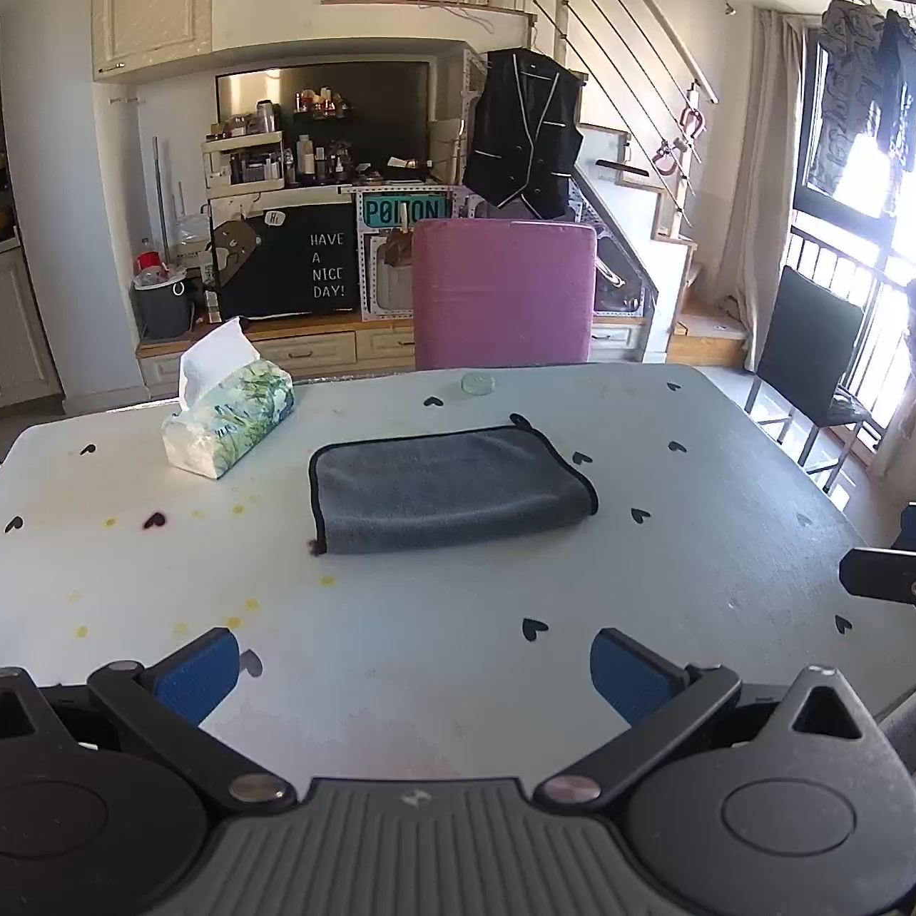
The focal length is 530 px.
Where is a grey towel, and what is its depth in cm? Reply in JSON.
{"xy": [445, 489], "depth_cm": 58.6}
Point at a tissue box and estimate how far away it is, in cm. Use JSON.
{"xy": [227, 428], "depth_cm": 59.3}
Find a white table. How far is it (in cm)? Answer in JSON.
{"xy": [488, 617], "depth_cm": 47.0}
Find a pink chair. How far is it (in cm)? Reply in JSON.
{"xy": [506, 296], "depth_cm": 193.7}
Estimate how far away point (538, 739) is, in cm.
38.1
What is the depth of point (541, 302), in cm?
197.8
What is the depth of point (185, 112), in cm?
175.3
